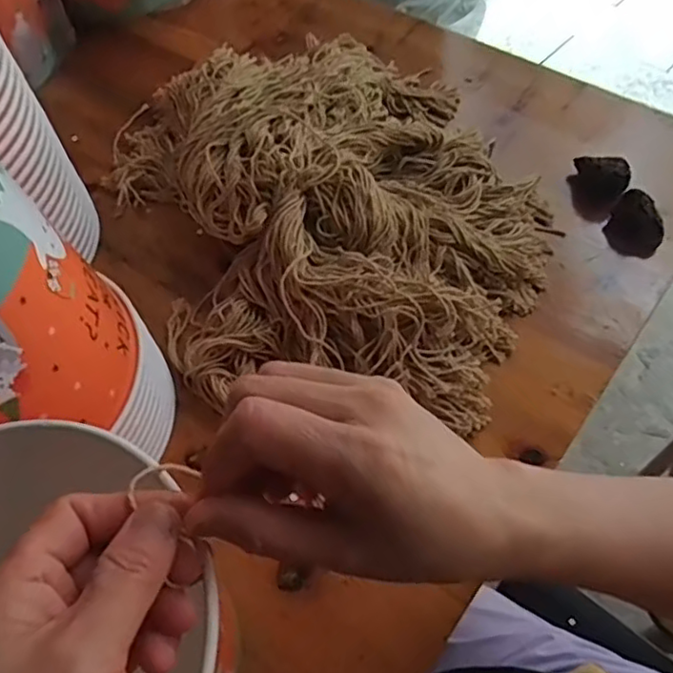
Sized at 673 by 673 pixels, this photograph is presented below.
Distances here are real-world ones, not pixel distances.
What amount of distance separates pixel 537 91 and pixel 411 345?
0.302 m

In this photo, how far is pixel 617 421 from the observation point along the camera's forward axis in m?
1.099

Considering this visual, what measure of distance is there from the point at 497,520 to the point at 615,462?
95.0cm

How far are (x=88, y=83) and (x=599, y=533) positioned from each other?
21.91 inches

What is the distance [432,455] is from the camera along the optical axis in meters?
0.221

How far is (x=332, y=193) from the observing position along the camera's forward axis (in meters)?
0.417

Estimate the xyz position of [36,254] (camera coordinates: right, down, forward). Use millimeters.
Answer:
(-130, -35, 269)

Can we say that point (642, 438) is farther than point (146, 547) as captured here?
Yes

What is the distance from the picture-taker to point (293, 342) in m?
0.402

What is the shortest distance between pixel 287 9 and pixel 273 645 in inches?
22.45

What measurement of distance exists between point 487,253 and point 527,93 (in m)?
0.207

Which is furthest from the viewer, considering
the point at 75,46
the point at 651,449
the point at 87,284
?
the point at 651,449

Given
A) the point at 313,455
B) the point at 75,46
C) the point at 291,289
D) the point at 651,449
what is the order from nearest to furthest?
the point at 313,455 → the point at 291,289 → the point at 75,46 → the point at 651,449

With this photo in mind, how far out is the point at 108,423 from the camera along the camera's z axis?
12.88 inches

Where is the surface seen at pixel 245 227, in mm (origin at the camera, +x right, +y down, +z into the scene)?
(-60, -73, 413)

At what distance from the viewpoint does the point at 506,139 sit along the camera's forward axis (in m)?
0.548

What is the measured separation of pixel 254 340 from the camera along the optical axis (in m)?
0.400

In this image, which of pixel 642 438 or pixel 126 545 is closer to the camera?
pixel 126 545

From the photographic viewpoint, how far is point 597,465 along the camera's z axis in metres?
1.075

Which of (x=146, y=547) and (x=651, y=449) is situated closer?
(x=146, y=547)

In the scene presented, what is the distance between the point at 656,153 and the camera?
486 mm

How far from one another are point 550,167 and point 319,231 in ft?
0.774

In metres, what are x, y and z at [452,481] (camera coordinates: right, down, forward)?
(0.041, 0.052, 0.222)
